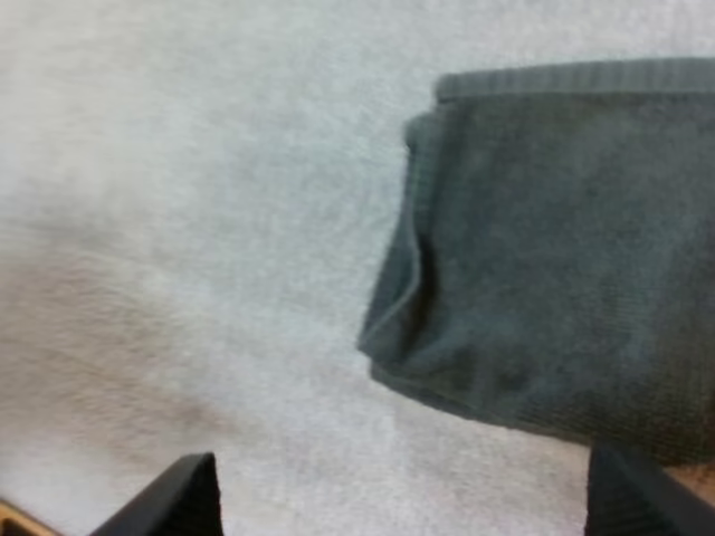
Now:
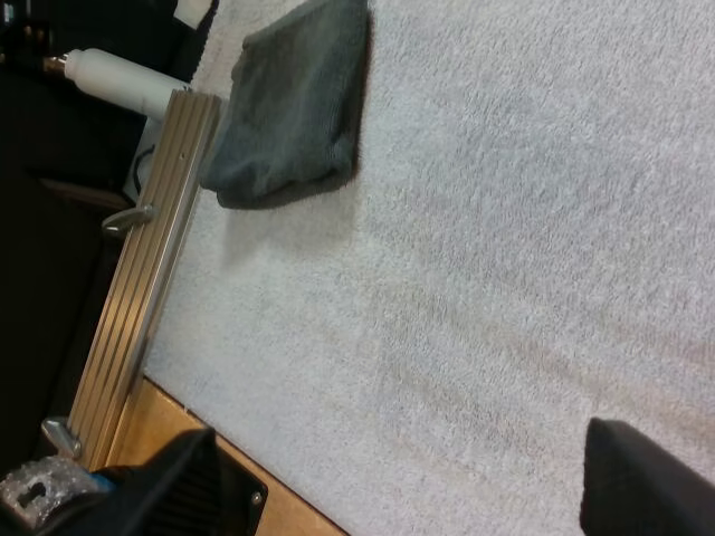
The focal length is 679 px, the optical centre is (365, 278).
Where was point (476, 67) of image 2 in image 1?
[252, 83]
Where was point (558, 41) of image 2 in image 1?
[329, 55]
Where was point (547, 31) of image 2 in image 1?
[318, 45]
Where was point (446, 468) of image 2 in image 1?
[259, 506]
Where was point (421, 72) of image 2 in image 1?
[197, 88]
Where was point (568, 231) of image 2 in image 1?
[356, 247]
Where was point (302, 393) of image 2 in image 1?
[99, 446]
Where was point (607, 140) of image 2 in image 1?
[383, 153]
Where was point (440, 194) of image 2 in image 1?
[229, 217]
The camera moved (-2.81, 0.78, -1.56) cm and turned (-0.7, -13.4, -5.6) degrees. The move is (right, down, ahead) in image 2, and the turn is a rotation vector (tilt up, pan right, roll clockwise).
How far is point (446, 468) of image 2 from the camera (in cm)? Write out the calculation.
Same point in image 1: (259, 506)
Lens distortion: small
Without the rotation = (259, 506) rotated by (0.7, 13.4, 5.6) degrees = (398, 490)
Disparity in x = 398 - 446 = -48 px
Pixels from centre = 398 - 365 = 33 px
Depth = (focal length * move right - pixels from centre * move ahead) / disparity = (679 * (-2.81) - 33 * (-1.56)) / (-48) = (-1907.99 - (-51.48)) / (-48) = -1856.51 / (-48) = 38.7 cm
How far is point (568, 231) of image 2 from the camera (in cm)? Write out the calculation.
Same point in image 1: (356, 247)
Lens distortion: small
Without the rotation = (356, 247) rotated by (0.7, 13.4, 5.6) degrees = (521, 245)
Disparity in x = 521 - 568 = -47 px
Pixels from centre = 521 - 365 = 156 px
Depth = (focal length * move right - pixels from centre * move ahead) / disparity = (679 * (-2.81) - 156 * (-1.56)) / (-47) = (-1907.99 - (-243.36)) / (-47) = -1664.63 / (-47) = 35.4 cm
